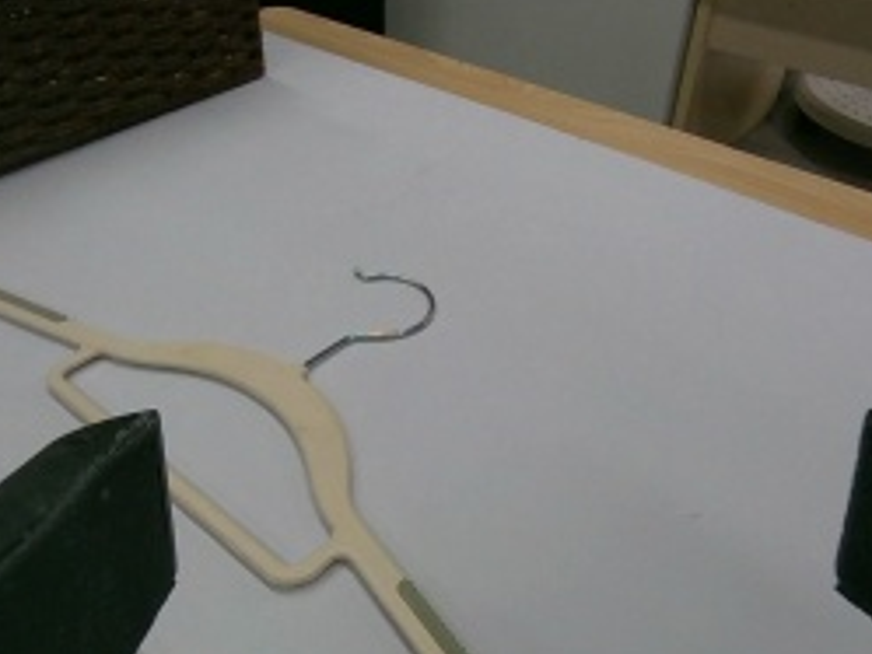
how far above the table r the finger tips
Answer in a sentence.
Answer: The tool tip's height over the table is 12.9 cm.
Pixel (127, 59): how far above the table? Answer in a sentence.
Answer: Measured up from the table, pixel (127, 59) is at 4.1 cm.
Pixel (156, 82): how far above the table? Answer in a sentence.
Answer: Measured up from the table, pixel (156, 82) is at 2.3 cm.
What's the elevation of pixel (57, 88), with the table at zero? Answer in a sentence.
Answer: Relative to the table, the height of pixel (57, 88) is 3.8 cm.
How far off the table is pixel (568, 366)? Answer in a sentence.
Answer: Relative to the table, the height of pixel (568, 366) is 0.0 cm.
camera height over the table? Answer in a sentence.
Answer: The camera is 21.1 cm above the table.
